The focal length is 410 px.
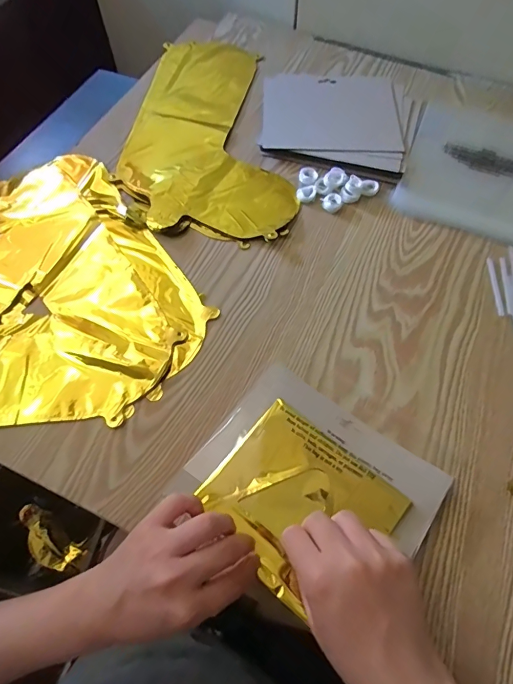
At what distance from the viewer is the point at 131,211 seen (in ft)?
1.708

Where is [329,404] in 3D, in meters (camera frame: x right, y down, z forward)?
(0.071, 0.061, 0.400)

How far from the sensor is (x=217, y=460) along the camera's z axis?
36.9 centimetres

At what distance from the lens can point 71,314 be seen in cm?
44.3

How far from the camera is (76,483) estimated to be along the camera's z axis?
1.185ft

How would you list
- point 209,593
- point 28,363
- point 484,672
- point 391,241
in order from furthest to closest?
1. point 391,241
2. point 28,363
3. point 484,672
4. point 209,593

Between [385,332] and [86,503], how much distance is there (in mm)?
335

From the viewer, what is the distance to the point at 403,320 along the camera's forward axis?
1.466 feet

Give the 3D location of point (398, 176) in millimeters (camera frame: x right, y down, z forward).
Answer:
(190, -222, 549)

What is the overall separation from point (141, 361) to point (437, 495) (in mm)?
302

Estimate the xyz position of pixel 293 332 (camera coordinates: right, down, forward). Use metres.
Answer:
(0.040, -0.011, 0.440)

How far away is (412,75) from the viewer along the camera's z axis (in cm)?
67.6

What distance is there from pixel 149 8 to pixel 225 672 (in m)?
1.293

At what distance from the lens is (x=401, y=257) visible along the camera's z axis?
49.0 cm

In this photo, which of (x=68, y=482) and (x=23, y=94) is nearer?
(x=68, y=482)

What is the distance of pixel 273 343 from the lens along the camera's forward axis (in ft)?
1.417

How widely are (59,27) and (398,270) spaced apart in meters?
0.949

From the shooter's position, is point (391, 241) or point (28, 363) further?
point (391, 241)

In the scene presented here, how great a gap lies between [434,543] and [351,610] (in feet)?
0.442

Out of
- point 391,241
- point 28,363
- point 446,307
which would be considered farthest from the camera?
point 391,241

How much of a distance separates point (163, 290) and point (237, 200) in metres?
0.163

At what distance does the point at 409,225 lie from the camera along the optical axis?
518 millimetres

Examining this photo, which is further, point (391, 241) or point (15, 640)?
point (391, 241)
